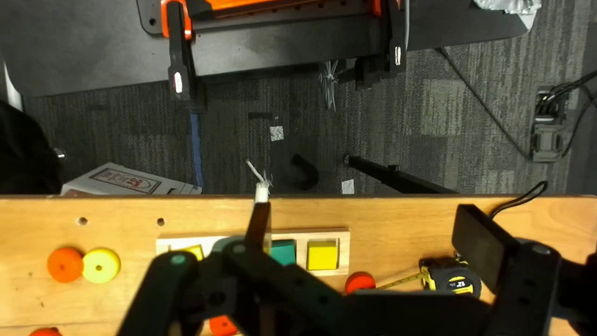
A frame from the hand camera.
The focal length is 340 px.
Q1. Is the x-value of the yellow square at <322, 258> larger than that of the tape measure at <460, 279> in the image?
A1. No

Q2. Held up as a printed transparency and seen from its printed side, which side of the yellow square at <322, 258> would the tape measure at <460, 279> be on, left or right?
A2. Right

